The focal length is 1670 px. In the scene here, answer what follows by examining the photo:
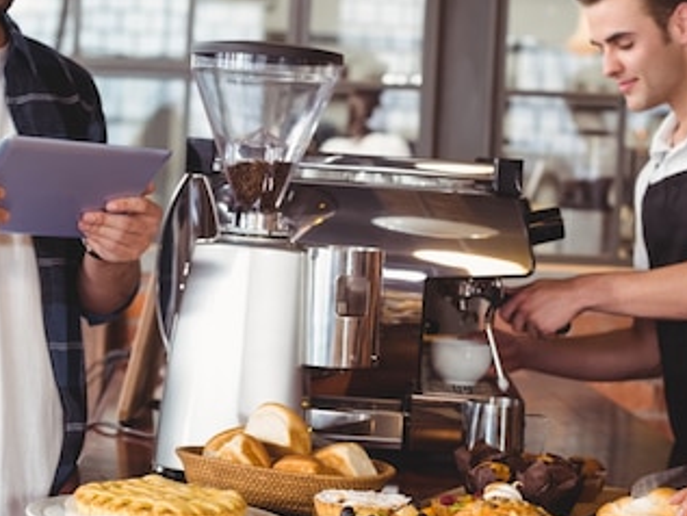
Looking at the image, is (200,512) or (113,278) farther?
(113,278)

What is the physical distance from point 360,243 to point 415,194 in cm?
17

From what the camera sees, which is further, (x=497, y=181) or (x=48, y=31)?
(x=48, y=31)

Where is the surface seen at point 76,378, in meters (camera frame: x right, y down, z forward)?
(-0.36, 0.16, 2.24)

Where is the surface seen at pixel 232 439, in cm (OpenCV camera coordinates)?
(-13, 21, 190)

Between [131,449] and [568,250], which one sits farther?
[568,250]

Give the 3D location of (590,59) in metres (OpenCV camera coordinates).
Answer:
(0.67, -0.54, 4.52)

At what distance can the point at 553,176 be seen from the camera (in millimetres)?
4524

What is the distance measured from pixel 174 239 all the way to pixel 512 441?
0.53 metres

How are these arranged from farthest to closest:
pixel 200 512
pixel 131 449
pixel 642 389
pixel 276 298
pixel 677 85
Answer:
pixel 642 389
pixel 677 85
pixel 131 449
pixel 276 298
pixel 200 512

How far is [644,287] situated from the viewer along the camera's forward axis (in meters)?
2.73

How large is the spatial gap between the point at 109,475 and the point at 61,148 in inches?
19.2

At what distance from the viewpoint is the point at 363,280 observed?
212 cm

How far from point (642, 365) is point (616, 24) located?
2.03ft

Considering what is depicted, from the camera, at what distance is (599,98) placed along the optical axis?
14.8 ft

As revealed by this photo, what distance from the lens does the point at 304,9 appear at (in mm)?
4526

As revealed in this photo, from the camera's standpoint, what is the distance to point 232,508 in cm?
166

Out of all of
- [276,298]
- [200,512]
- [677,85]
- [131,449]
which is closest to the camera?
[200,512]

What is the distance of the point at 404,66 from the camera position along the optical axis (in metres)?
4.53

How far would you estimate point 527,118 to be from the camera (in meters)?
4.52

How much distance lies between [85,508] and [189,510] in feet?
0.40

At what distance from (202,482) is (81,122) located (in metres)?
0.70

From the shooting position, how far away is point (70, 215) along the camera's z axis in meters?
2.12
